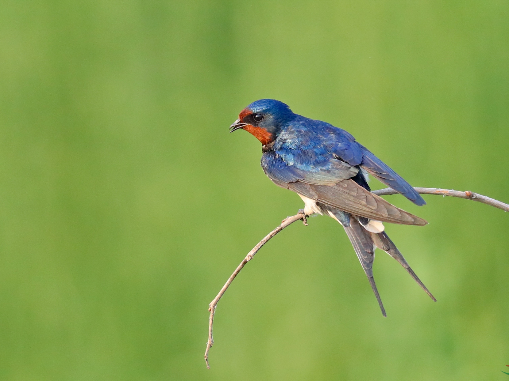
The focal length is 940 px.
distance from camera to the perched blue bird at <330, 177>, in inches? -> In camera coordinates, the perched blue bird at <330, 177> has a depth of 23.8 in.
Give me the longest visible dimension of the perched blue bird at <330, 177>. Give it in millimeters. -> The maximum extent of the perched blue bird at <330, 177> is roughly 175 mm.
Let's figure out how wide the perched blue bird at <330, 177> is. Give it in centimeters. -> Edge to edge, the perched blue bird at <330, 177> spans 5.8 cm.
